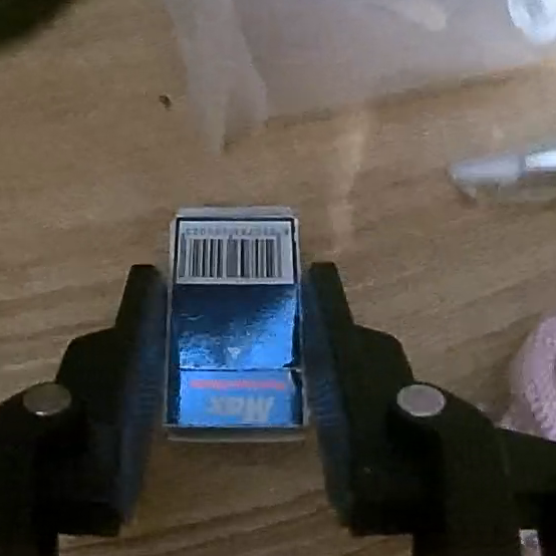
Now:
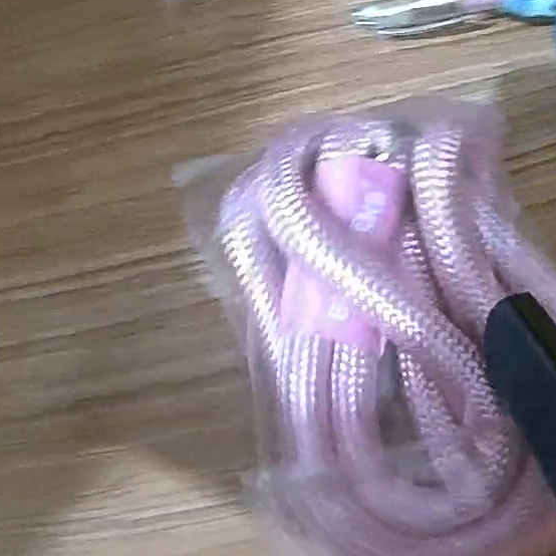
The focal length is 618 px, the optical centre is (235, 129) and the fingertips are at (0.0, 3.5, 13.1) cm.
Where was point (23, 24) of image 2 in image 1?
[5, 138]
